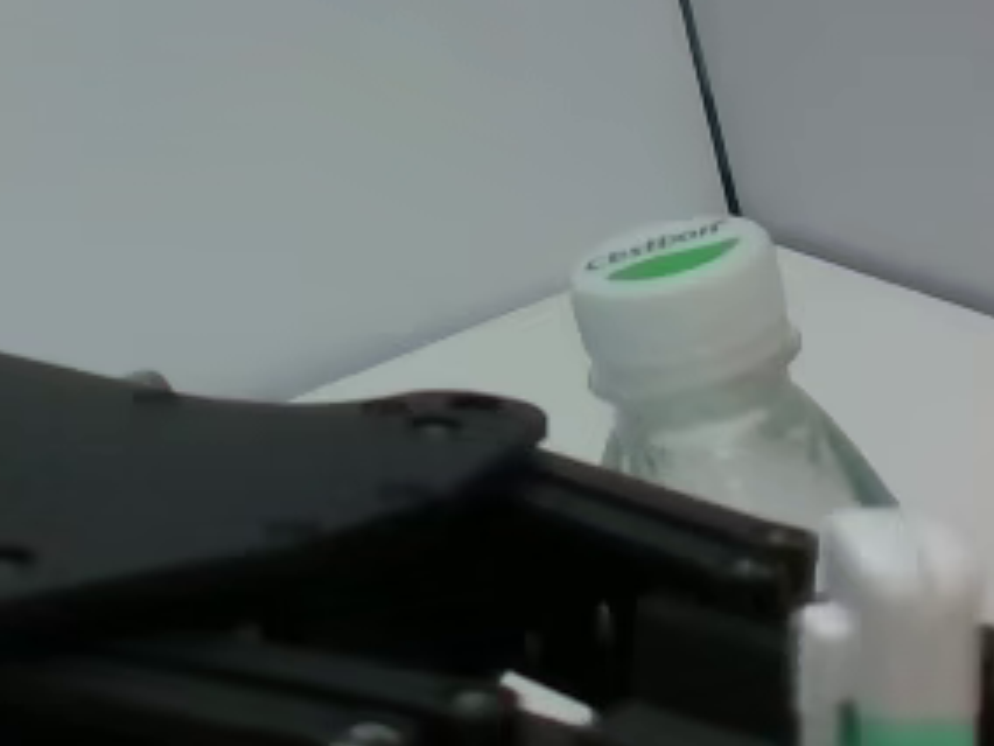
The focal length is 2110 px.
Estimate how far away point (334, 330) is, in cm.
84.4
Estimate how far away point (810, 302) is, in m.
0.788
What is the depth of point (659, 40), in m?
0.863
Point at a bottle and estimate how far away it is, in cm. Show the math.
Location: (677, 302)
Edges: (610, 438), (797, 350)
Apparent size = √((797 − 610)² + (438 − 350)²) = 207 px
Physical size ≈ 3.3 cm
Depth = focal length × physical size / apparent size = 2110 × 3.3 / 207 = 33.6 cm
